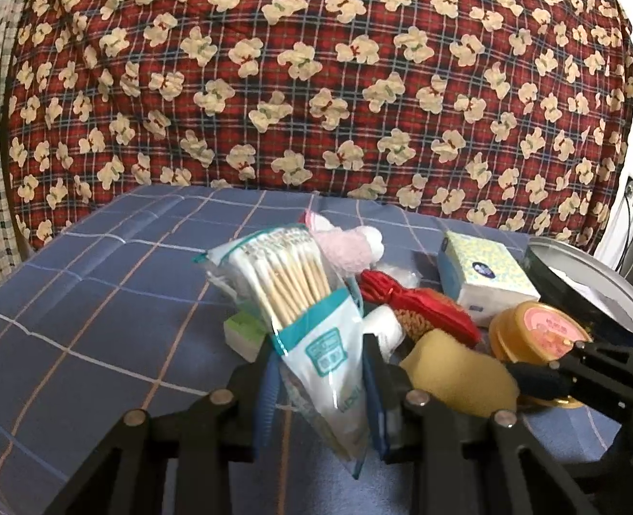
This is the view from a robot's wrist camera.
From where the picture was taken, the blue checked tablecloth at pixel (88,304) is about 210 millimetres away.
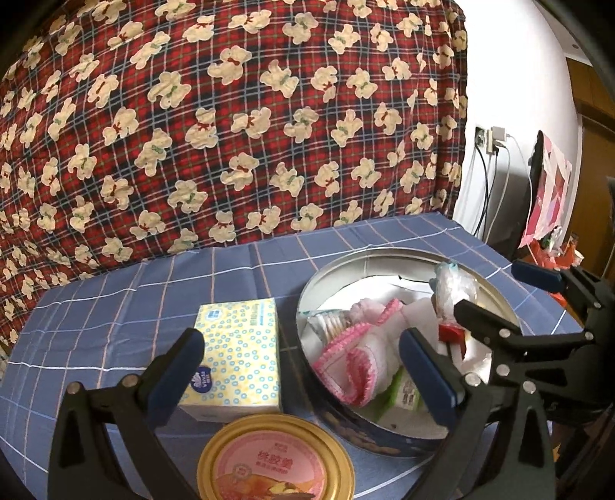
From where the picture was taken, the tin at pixel (384,255) is about 328 millimetres away.
